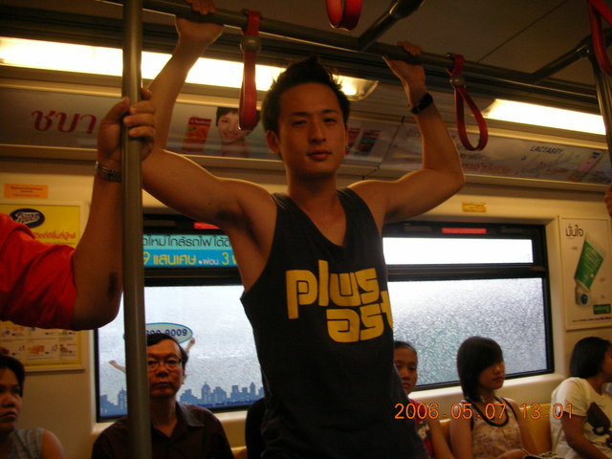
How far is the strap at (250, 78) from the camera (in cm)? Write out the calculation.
Opposite edges: (250, 10), (248, 131)
True size ~ 27.5 cm
Apparent size = sqrt((250 - 248)**2 + (131 - 10)**2) = 121 px
Focal length ~ 620 px
Depth = focal length * true size / apparent size = 620 * 27.5 / 121 = 140.9 cm
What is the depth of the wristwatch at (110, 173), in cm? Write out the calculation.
Opposite edges: (95, 168), (122, 179)
True size ~ 5.7 cm
Apparent size = sqrt((122 - 95)**2 + (179 - 168)**2) = 29 px
Depth = focal length * true size / apparent size = 620 * 5.7 / 29 = 121.9 cm
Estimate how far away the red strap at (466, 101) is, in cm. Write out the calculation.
Opposite edges: (461, 55), (475, 151)
True size ~ 26.3 cm
Apparent size = sqrt((475 - 461)**2 + (151 - 55)**2) = 97 px
Depth = focal length * true size / apparent size = 620 * 26.3 / 97 = 168.1 cm
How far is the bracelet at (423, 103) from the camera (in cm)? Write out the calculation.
Opposite edges: (413, 114), (432, 95)
True size ~ 6.9 cm
Apparent size = sqrt((432 - 413)**2 + (114 - 95)**2) = 27 px
Depth = focal length * true size / apparent size = 620 * 6.9 / 27 = 158.4 cm
